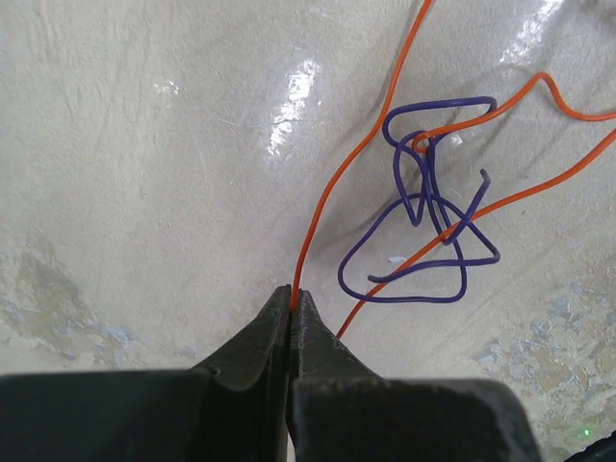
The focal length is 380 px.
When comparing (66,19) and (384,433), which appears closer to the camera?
(384,433)

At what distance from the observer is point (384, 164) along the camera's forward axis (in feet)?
0.467

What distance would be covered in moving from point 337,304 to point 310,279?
0.018 metres

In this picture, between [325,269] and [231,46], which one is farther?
[325,269]

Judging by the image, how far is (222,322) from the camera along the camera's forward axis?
201 mm

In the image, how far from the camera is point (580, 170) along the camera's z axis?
0.426 feet

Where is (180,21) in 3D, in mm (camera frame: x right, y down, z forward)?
(-48, -76, 132)

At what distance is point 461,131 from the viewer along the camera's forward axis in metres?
0.131

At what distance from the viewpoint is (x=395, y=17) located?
119 millimetres

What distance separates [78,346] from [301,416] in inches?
10.23

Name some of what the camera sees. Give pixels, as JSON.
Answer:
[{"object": "purple cable", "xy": [404, 296]}, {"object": "red-orange cable", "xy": [330, 186]}]

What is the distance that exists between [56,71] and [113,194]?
0.178 ft

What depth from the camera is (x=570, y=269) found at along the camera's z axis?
0.148 m

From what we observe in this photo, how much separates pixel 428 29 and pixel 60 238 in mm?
198

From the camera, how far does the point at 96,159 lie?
0.547ft

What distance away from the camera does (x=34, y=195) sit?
18.4 cm

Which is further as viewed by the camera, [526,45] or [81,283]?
[81,283]

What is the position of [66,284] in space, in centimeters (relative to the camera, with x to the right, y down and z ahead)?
(-14.0, 2.9, 21.1)
